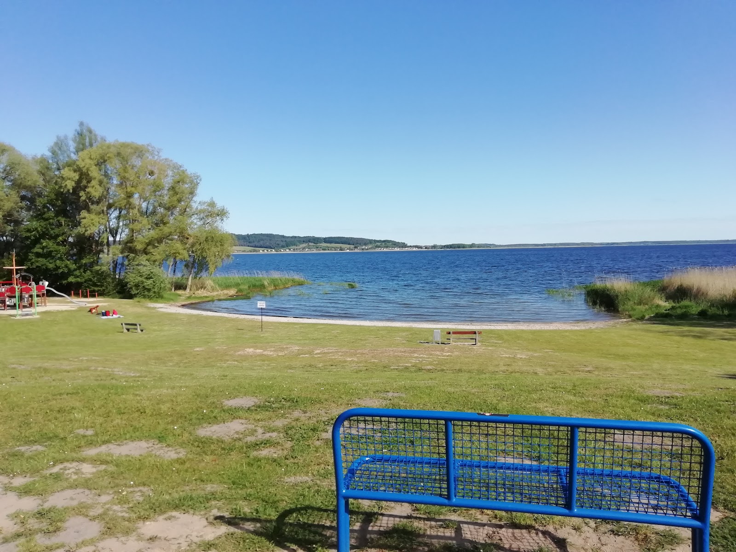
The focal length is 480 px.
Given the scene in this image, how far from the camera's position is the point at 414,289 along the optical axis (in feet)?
207

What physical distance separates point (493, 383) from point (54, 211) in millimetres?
51106

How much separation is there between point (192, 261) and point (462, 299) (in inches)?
1155

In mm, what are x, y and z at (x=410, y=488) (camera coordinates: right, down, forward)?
(386, 1951, 4434)

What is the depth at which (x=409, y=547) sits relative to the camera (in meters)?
4.20

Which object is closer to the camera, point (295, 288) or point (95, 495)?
point (95, 495)

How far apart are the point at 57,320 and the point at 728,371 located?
32.4m

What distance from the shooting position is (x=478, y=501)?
3.92 meters

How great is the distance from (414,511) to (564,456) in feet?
7.39

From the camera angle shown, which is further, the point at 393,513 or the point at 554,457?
the point at 554,457

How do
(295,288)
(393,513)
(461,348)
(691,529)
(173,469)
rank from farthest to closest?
(295,288), (461,348), (173,469), (393,513), (691,529)

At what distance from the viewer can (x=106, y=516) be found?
472cm

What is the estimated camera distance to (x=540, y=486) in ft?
13.8

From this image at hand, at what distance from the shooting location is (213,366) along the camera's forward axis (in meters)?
15.8

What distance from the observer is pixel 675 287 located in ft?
122

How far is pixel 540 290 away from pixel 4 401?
54924 mm

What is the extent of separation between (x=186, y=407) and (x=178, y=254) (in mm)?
44507

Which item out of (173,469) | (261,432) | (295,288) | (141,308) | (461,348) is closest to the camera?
(173,469)

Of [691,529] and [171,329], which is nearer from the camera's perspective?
[691,529]

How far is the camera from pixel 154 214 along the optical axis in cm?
5103

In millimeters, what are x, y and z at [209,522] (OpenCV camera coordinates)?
(-1514, 2360, 4633)

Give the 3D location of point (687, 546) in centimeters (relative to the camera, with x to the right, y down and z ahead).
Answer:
(272, 231, 412)

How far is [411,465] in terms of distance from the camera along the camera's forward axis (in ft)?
15.4
